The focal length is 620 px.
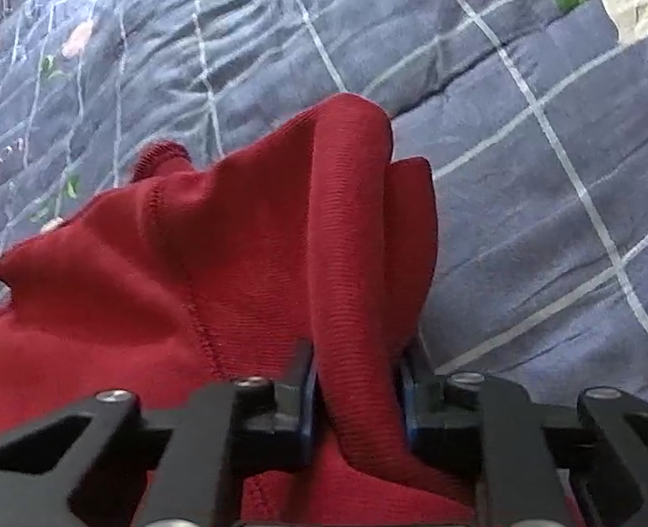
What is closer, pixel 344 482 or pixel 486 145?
pixel 344 482

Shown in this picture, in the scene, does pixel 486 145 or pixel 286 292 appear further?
pixel 486 145

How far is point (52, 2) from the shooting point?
66.6cm

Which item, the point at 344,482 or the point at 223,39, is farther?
the point at 223,39

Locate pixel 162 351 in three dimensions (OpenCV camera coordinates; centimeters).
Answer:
(-4.9, 2.7, 18.3)

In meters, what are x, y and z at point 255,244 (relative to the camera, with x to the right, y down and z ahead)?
(-0.020, -0.005, 0.181)

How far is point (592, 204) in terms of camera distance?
18.7cm

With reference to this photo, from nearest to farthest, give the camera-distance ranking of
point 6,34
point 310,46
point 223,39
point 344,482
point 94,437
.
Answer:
point 94,437 < point 344,482 < point 310,46 < point 223,39 < point 6,34

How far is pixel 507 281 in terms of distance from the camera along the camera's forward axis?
0.627 feet

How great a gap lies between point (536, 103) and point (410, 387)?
0.477ft

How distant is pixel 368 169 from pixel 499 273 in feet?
0.242

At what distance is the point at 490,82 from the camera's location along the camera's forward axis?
0.768 ft

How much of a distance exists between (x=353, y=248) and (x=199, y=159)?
0.196 meters

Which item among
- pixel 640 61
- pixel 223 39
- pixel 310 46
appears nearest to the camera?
pixel 640 61

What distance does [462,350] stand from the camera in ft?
0.611

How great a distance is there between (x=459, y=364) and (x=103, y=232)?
141 millimetres

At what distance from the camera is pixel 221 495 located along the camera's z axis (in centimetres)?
6.8

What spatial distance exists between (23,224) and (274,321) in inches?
12.19

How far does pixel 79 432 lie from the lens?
8.6 cm

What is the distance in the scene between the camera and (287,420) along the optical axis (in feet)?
0.332

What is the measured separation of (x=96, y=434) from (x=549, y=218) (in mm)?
159

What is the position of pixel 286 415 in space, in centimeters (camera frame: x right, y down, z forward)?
(-0.6, 2.5, 10.3)

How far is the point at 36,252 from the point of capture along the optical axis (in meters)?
0.252
